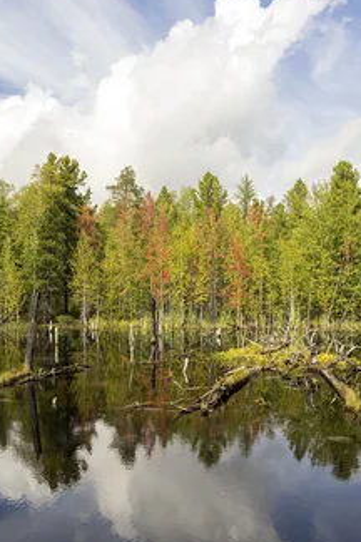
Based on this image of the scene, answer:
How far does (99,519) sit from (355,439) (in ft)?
36.9

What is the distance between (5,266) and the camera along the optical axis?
213 ft

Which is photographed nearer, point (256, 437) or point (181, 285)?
point (256, 437)

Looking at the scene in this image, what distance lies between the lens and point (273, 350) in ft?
112

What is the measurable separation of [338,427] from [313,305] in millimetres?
45589

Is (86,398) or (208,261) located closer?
(86,398)

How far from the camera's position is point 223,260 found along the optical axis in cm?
6313

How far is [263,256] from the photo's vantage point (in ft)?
210

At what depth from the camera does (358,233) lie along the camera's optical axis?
56643 mm

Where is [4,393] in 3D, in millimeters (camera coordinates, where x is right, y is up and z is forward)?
(-10157, -7126, 28896)

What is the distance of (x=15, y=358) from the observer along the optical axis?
45.5 m

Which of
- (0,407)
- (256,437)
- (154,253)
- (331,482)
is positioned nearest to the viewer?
(331,482)

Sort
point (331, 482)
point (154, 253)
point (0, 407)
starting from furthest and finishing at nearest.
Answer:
point (154, 253) → point (0, 407) → point (331, 482)

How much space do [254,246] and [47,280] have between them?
1132 inches

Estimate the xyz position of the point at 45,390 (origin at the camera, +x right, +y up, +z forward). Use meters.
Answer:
(-8.22, -7.35, 30.62)

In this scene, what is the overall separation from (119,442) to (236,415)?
656cm

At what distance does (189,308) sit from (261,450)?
53588 millimetres

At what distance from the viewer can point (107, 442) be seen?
1984 cm

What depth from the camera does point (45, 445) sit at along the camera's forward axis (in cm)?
1927

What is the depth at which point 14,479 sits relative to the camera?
1568cm

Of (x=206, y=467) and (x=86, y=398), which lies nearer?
(x=206, y=467)

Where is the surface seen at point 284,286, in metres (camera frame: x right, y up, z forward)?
(12.86, -2.06, 62.02)

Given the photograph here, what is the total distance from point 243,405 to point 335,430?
622 cm
